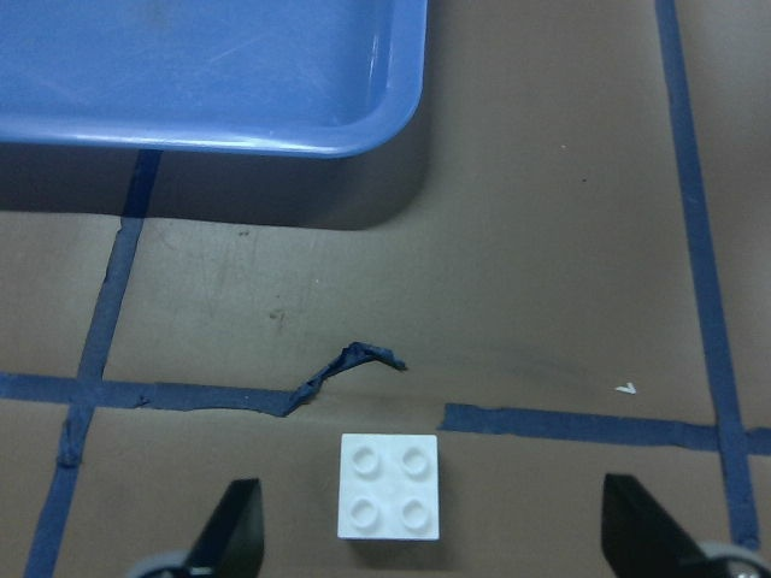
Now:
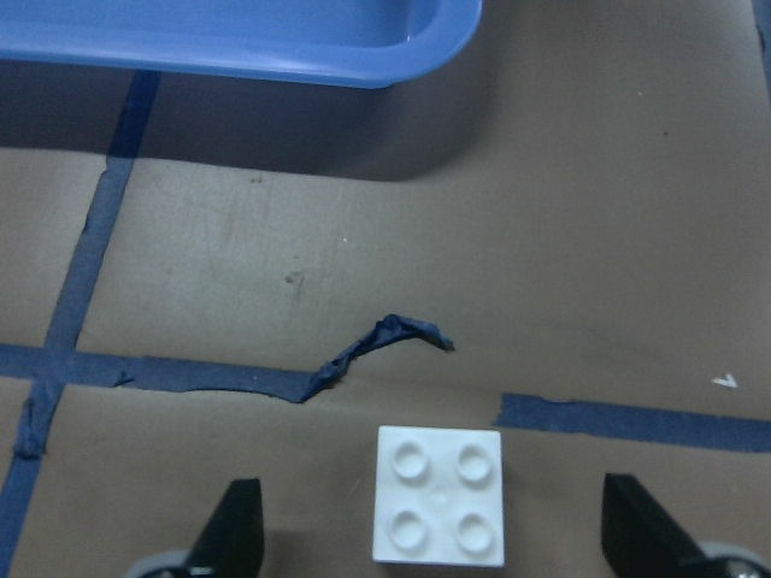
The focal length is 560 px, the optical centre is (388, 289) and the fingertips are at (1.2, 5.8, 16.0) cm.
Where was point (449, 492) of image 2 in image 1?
[396, 484]
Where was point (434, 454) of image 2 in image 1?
[384, 454]
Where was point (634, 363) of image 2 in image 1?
[552, 375]
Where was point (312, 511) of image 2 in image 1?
[294, 502]
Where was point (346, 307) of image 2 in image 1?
[318, 337]
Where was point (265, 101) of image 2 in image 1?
[249, 168]
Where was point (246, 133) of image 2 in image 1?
[235, 193]
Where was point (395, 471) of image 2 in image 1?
[354, 469]
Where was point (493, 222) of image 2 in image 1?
[438, 262]
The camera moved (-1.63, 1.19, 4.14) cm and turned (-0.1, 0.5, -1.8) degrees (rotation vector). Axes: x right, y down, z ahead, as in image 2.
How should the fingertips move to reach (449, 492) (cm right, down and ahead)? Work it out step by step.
In image 1: (396, 484)
Lens distortion: small
Corrected for the turn = (396, 484) rotated by (0.1, -0.5, 1.8) degrees = (385, 483)
Parallax in x = 385 - 449 = -64 px
Pixels from centre = 385 - 388 = -3 px
Depth = (focal length × move right - pixels from centre × move ahead) / parallax = (560 × (-1.63) - (-3) × 4.14) / (-64) = (-912.8 - (-12.42)) / (-64) = -900.38 / (-64) = 14.1 cm
Right of the camera = (x - centre x) × depth / focal length = (449 - 388) × 14.1 / 560 = 1.5 cm
Down from the camera = (y - centre y) × depth / focal length = (492 - 289) × 14.1 / 560 = 5.1 cm
Offset = (right, down, depth) - fingertips = (1.5, 5.1, 14.1) - (1.2, 5.8, 16.0) = (0.3, -0.7, -1.9) cm
Between the fingers? yes
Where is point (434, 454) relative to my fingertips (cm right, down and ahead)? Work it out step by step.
In image 1: (384, 454)
Lens distortion: small
Corrected for the turn = (384, 454) rotated by (0.1, -0.5, 1.8) degrees = (374, 453)
Parallax in x = 374 - 434 = -60 px
Pixels from centre = 374 - 388 = -14 px
Depth = (focal length × move right - pixels from centre × move ahead) / parallax = (560 × (-1.63) - (-14) × 4.14) / (-60) = (-912.8 - (-57.96)) / (-60) = -854.84 / (-60) = 14.2 cm
Right of the camera = (x - centre x) × depth / focal length = (434 - 388) × 14.2 / 560 = 1.2 cm
Down from the camera = (y - centre y) × depth / focal length = (454 - 289) × 14.2 / 560 = 4.2 cm
Offset = (right, down, depth) - fingertips = (1.2, 4.2, 14.2) - (1.2, 5.8, 16.0) = (0.0, -1.6, -1.8) cm
Between the fingers? maybe
